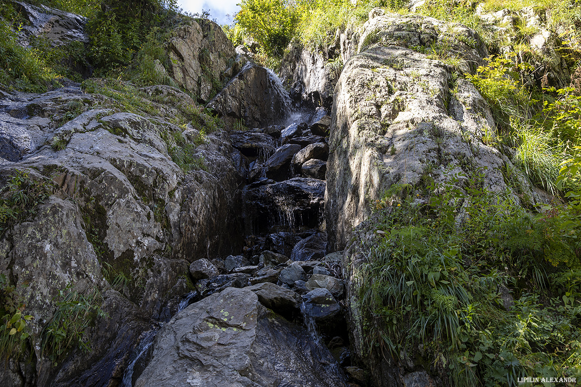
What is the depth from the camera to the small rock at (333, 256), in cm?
496.9
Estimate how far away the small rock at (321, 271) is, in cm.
446.9
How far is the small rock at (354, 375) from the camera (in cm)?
289.1
